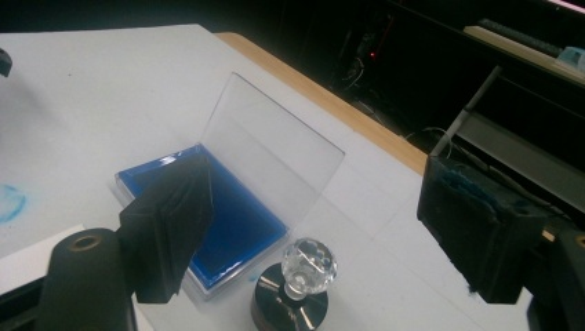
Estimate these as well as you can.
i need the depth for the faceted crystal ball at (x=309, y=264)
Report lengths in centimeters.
Close to 17.2 cm.
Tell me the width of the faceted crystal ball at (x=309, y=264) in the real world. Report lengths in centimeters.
That'd be about 3.1 cm.
